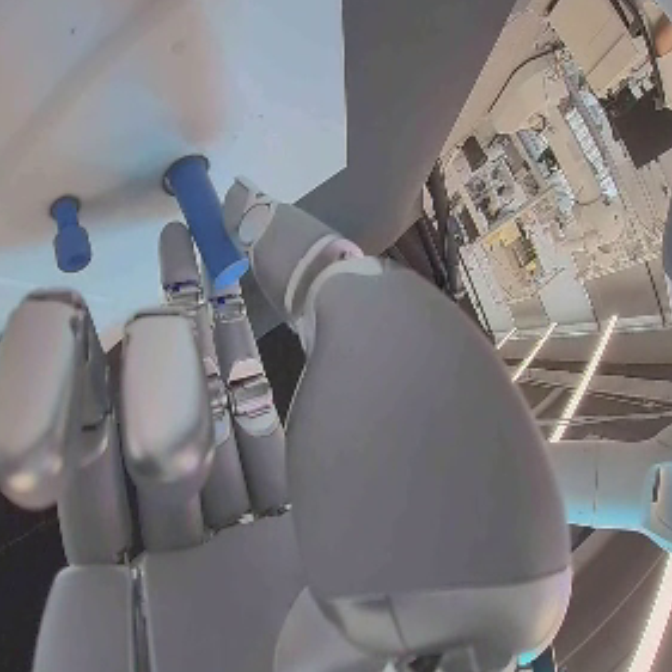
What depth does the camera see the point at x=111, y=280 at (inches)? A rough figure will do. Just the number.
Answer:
6
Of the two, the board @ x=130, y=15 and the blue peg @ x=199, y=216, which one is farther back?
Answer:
blue peg
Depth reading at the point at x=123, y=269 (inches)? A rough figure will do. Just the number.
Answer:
6
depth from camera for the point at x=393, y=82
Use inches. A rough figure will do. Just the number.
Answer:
7
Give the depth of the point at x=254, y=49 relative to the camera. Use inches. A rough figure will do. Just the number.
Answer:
4
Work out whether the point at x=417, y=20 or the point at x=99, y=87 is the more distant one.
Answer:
point at x=417, y=20
